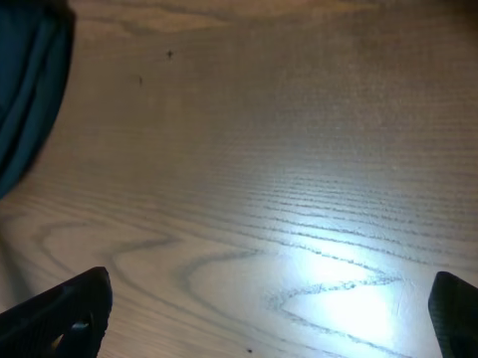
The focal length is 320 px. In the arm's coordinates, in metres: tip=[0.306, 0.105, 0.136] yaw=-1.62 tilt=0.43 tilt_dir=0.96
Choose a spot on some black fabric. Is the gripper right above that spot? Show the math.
Black fabric: pixel (13, 34)
Spot straight below the gripper: (347, 187)
Gap right in the image ≈ -0.318 m
Gap up in the image ≈ 0.126 m
Image right, in the arm's axes = (cos(yaw), sin(yaw)) = (cos(-1.62), sin(-1.62)) = (-0.049, -0.999)
Image up, in the arm's axes = (-sin(yaw), cos(yaw)) = (0.999, -0.049)
Move = gap right × image right + gap up × image up = -0.318 × (-0.049, -0.999) + 0.126 × (0.999, -0.049) = (0.141, 0.312) m
Target = tip + move = (0.306, 0.105) + (0.141, 0.312) = (0.447, 0.417) m
Length of the move = √(0.141² + 0.312²) = 0.342 m
Lined up (within 0.02 m)? 0.342 ≥ 0.02, so no
